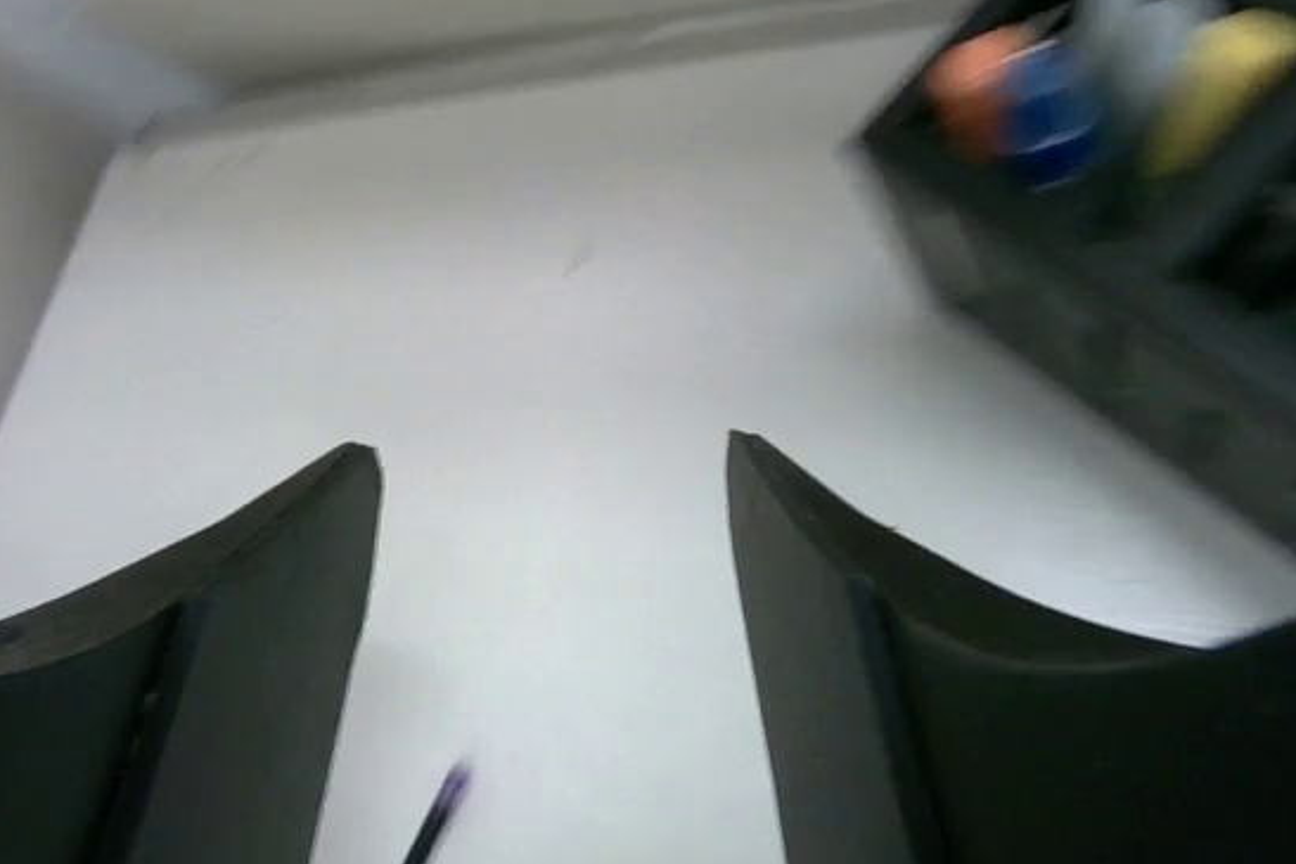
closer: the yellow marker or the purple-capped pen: The yellow marker.
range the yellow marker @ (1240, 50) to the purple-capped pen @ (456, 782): 0.410 m.
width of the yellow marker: 0.021 m.
